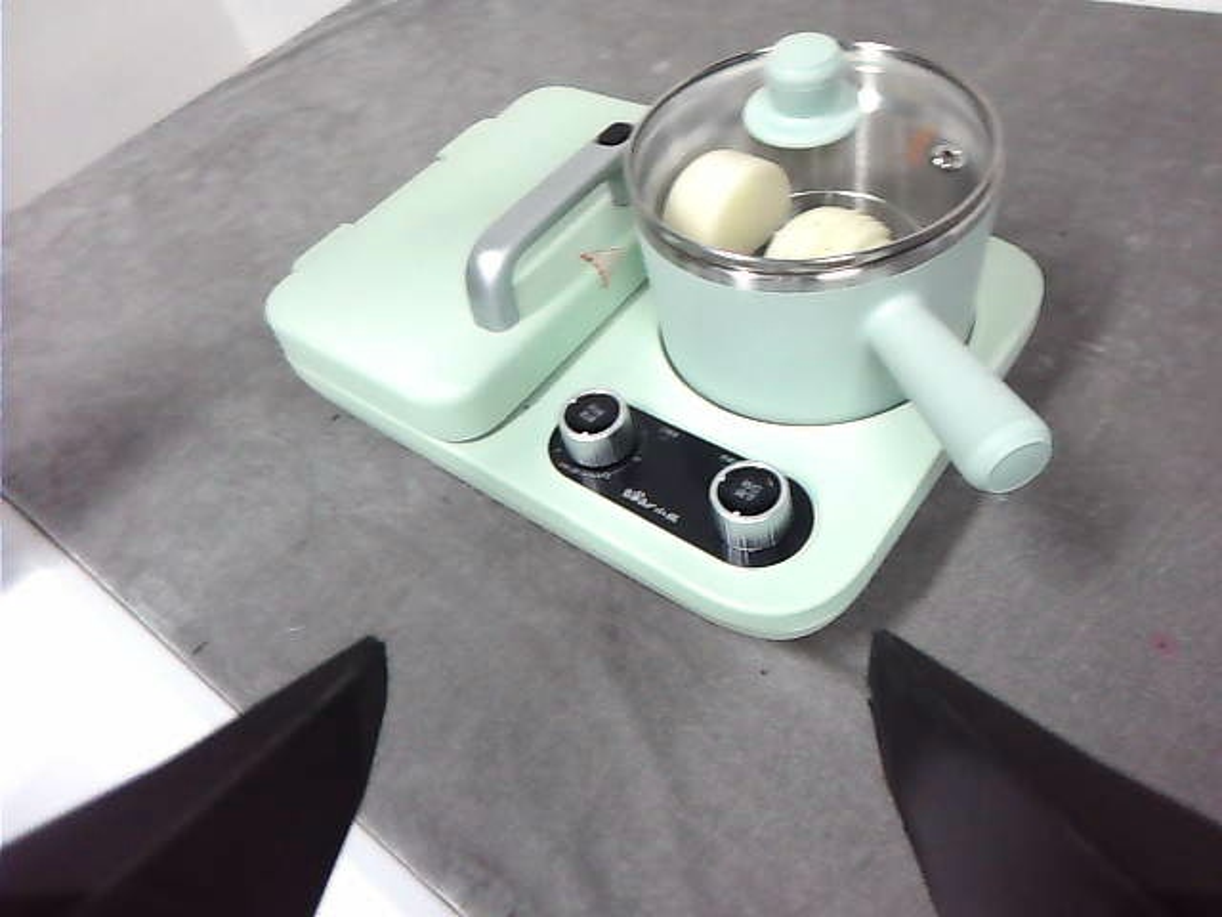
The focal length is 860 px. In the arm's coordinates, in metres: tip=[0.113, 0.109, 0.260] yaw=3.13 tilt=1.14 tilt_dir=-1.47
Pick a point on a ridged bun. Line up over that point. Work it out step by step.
Ridged bun: at (831, 234)
Spot straight below the gripper: below the picture
Gap right in the picture ≈ 0.062 m
Gap up in the picture ≈ 0.264 m
Picture right, in the arm's axes = (cos(yaw), sin(yaw)) = (cos(3.13), sin(3.13)) = (-1.000, 0.012)
Picture up, in the arm's axes = (-sin(yaw), cos(yaw)) = (-0.012, -1.000)
Move = gap right * picture right + gap up * picture up = 0.062 * (-1.000, 0.012) + 0.264 * (-0.012, -1.000) = (-0.065, -0.263) m
New position = tip + move = (0.113, 0.109) + (-0.065, -0.263) = (0.048, -0.154) m
Length of the move = sqrt((-0.065)^2 + (-0.263)^2) = 0.271 m
Already lined up (within 0.02 m)? 0.271 >= 0.02, so no
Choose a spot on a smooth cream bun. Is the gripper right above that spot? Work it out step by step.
Smooth cream bun: at (726, 197)
Spot straight below the gripper: below the picture
Gap right in the picture ≈ 0.020 m
Gap up in the picture ≈ 0.296 m
Picture right, in the arm's axes = (cos(yaw), sin(yaw)) = (cos(3.13), sin(3.13)) = (-1.000, 0.012)
Picture up, in the arm's axes = (-sin(yaw), cos(yaw)) = (-0.012, -1.000)
Move = gap right * picture right + gap up * picture up = 0.020 * (-1.000, 0.012) + 0.296 * (-0.012, -1.000) = (-0.024, -0.296) m
New position = tip + move = (0.113, 0.109) + (-0.024, -0.296) = (0.089, -0.187) m
Length of the move = sqrt((-0.024)^2 + (-0.296)^2) = 0.297 m
Lined up (within 0.02 m)? 0.297 >= 0.02, so no
